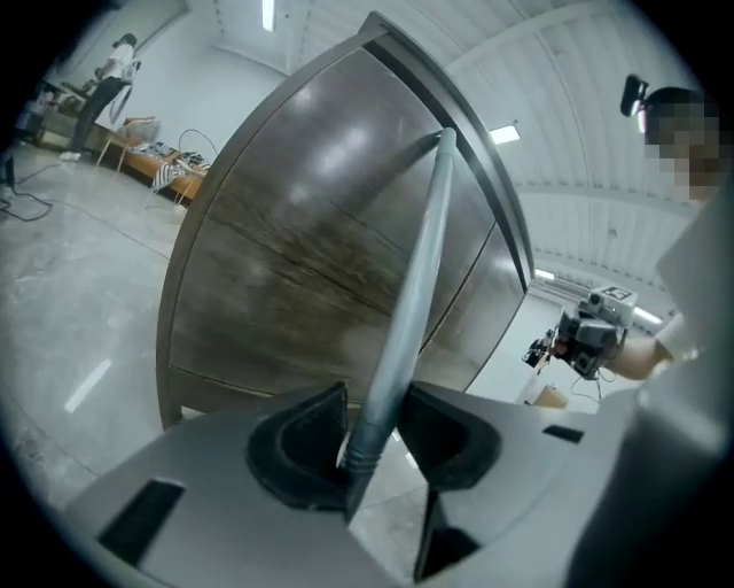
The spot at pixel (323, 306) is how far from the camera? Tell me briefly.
Relative to the camera, the spot at pixel (323, 306) sits at a depth of 20 cm.
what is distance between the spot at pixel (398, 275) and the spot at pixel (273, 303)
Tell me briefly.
The distance from the spot at pixel (398, 275) to the spot at pixel (273, 303) is 16 cm.
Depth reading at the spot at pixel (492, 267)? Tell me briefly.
In camera coordinates, the spot at pixel (492, 267) has a depth of 34 cm.
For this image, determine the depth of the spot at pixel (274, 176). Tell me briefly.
The depth of the spot at pixel (274, 176) is 13 cm.
